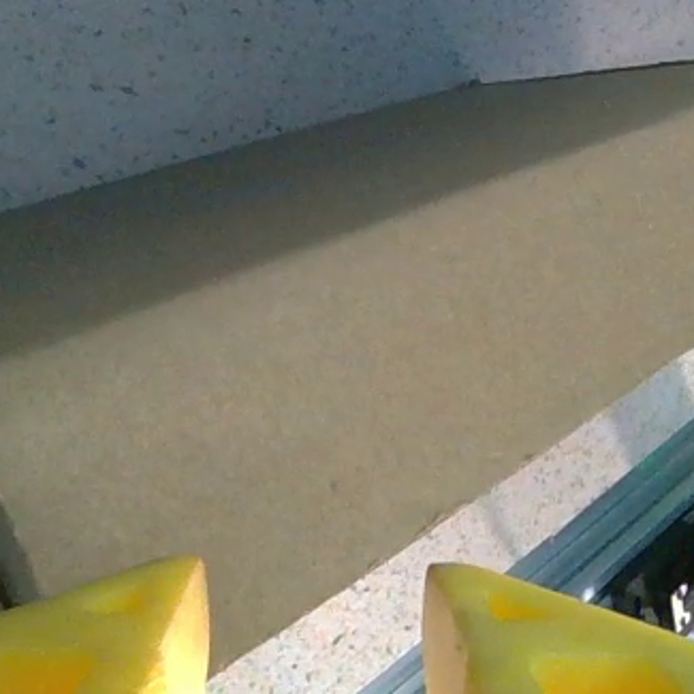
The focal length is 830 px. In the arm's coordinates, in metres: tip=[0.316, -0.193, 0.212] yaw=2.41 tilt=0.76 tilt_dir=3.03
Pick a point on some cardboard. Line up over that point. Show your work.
Cardboard: at (263, 355)
Going straight down, the gripper lands at: (174, 527)
Error right in the picture: about 0.017 m
Error up in the picture: about 0.022 m
Picture right, in the arm's axes = (cos(yaw), sin(yaw)) = (cos(2.41), sin(2.41)) = (-0.744, 0.668)
Picture up, in the arm's axes = (-sin(yaw), cos(yaw)) = (-0.668, -0.744)
Move = error right * picture right + error up * picture up = 0.017 * (-0.744, 0.668) + 0.022 * (-0.668, -0.744) = (-0.027, -0.005) m
Goal = tip + move = (0.316, -0.193) + (-0.027, -0.005) = (0.289, -0.198) m
Distance to move = sqrt((-0.027)^2 + (-0.005)^2) = 0.027 m
Lined up already (within 0.02 m)? 0.027 >= 0.02, so no
